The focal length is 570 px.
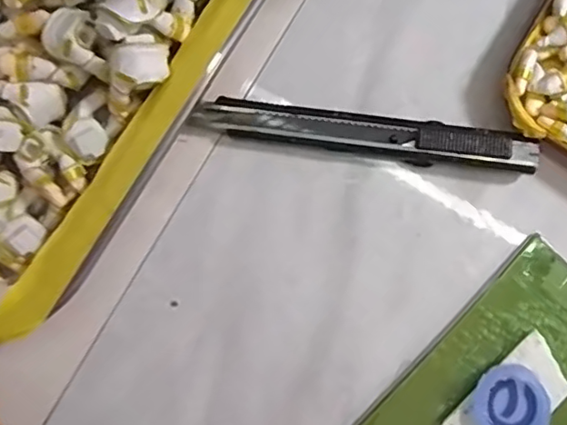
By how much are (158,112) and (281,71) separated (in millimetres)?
50

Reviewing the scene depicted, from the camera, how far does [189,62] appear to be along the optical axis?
207 mm

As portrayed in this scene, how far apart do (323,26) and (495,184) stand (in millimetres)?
93

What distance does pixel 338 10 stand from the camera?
223 mm

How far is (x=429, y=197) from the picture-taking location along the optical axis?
0.217 m

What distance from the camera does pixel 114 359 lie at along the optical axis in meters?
0.232

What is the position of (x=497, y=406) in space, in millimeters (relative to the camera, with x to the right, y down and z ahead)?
(77, 69, 207)

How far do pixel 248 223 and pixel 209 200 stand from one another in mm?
18

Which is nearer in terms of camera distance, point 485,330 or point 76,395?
point 485,330

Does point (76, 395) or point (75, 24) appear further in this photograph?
point (76, 395)

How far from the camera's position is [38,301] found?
0.211 metres

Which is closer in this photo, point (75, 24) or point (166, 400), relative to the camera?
point (75, 24)

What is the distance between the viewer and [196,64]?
8.14 inches

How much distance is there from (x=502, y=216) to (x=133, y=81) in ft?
0.472

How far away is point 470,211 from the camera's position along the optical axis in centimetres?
21.6

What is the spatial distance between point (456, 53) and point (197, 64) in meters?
0.102

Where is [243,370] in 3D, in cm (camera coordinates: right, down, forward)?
(-1.3, 5.7, 22.5)

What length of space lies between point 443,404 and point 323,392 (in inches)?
1.73

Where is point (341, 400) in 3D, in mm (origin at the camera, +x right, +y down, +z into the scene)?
(22, 68, 220)

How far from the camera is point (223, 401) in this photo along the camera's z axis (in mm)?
227

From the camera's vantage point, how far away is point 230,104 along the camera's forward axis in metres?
0.221
